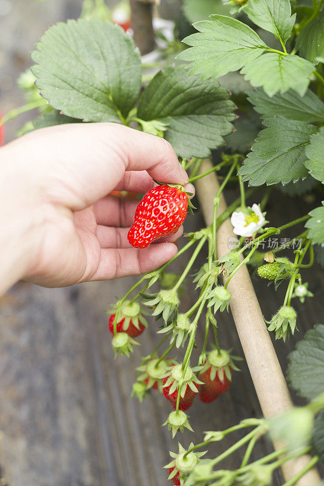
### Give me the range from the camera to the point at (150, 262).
~41.3cm

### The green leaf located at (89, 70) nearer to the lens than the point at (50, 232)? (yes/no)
no

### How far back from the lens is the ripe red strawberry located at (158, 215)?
~38.0cm

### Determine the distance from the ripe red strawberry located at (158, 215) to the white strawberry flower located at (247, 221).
~6.0cm

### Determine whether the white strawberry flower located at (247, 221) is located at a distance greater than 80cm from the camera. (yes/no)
no

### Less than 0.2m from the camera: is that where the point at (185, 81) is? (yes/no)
no

